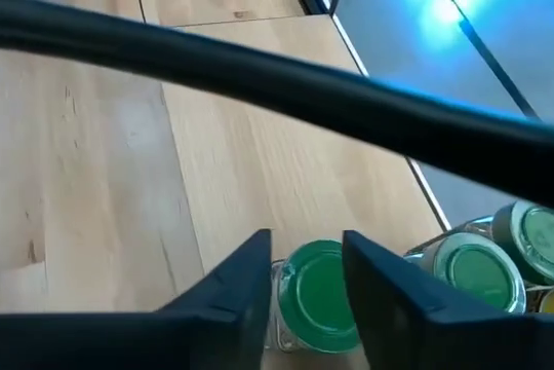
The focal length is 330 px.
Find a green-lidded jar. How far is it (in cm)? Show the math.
Position in the image: (311, 319)
Edges: (313, 242), (313, 349)
Size in pixels = 349 - 242 = 107 px
True size ≈ 4.2 cm
Distance from the camera = focal length × true size / size in pixels = 330 × 4.2 / 107 = 13.0 cm
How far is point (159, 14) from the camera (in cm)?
39.8
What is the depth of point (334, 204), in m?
0.274
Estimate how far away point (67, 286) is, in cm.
25.6
